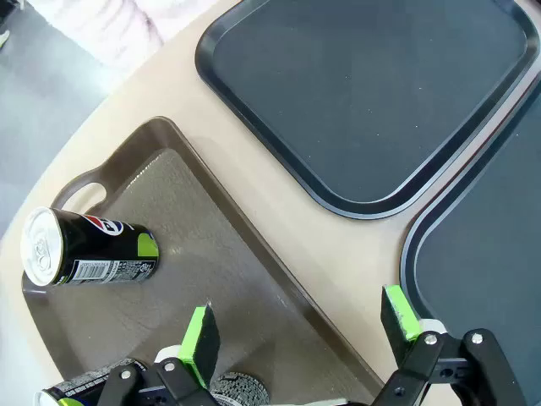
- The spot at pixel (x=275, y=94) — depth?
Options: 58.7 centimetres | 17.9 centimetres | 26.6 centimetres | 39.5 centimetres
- 26.6 centimetres
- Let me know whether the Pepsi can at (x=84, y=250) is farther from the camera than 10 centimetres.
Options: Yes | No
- Yes
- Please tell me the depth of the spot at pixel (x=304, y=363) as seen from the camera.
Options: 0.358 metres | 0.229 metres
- 0.229 metres
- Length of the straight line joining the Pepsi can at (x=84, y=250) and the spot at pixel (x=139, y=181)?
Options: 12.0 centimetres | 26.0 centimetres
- 12.0 centimetres
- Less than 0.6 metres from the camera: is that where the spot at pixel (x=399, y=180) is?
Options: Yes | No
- Yes
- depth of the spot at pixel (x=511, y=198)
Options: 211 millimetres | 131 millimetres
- 211 millimetres
